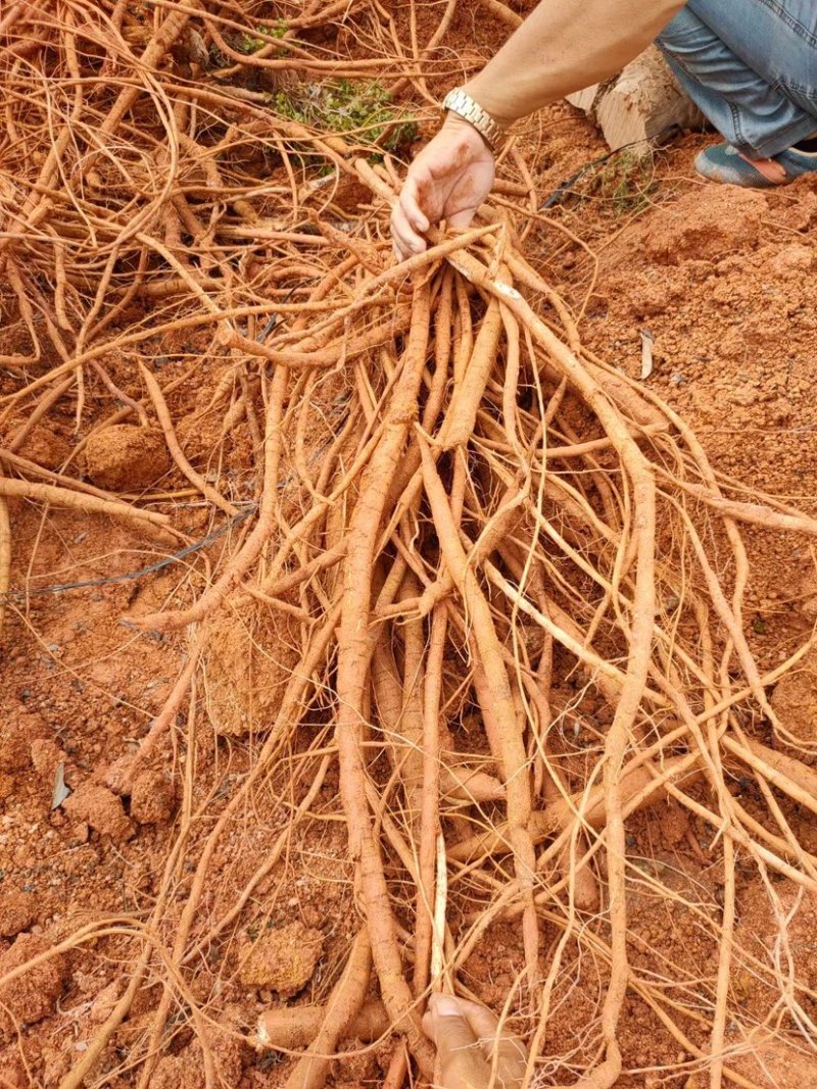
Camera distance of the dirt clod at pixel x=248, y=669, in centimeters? 99.1 centimeters
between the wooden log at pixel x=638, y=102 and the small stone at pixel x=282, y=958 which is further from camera the wooden log
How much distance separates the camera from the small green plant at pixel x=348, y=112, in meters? 1.458 meters
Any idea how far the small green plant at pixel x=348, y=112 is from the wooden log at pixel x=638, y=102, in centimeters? 44.6 centimeters
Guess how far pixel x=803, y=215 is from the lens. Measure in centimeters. 107.4 centimeters
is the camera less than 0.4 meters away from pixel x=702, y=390 no
